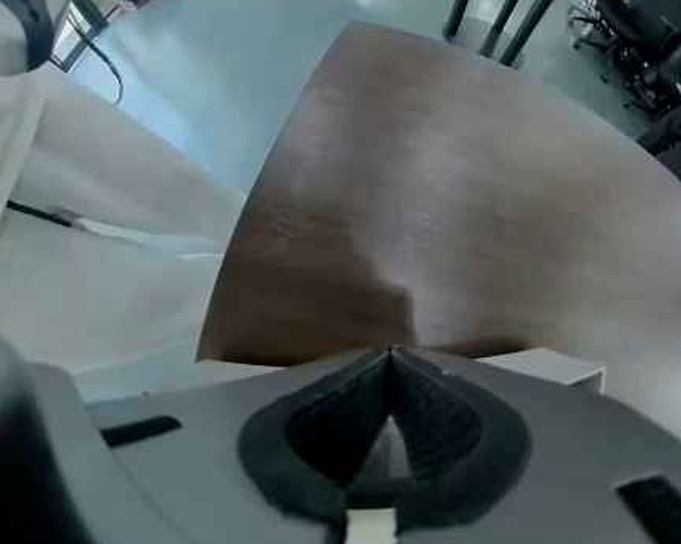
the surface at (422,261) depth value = 17 centimetres.
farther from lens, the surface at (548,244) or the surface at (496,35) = The surface at (496,35).
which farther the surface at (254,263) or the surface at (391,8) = The surface at (391,8).
